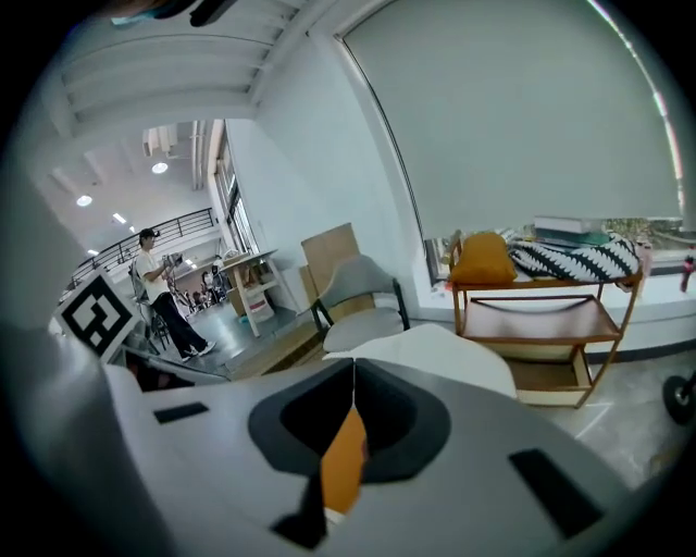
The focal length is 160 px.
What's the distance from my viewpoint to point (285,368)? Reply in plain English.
Somewhere near 1.19 metres.
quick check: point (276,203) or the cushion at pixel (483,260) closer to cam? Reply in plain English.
The cushion at pixel (483,260), by the look of it.
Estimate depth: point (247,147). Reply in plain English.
It's roughly 1.61 metres from the lens.
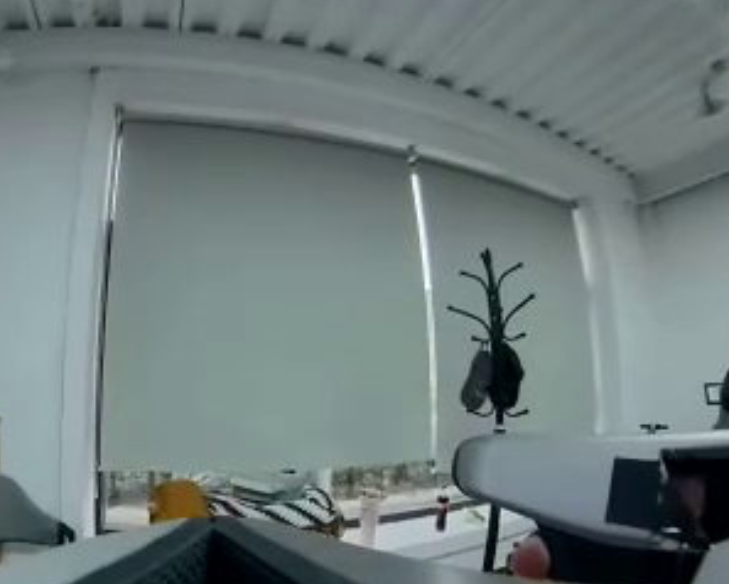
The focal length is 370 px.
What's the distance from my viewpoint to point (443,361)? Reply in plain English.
Somewhere near 2.15 metres.
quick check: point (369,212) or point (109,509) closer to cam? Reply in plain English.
Point (109,509), by the look of it.
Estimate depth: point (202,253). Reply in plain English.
It's roughly 1.62 metres from the lens.
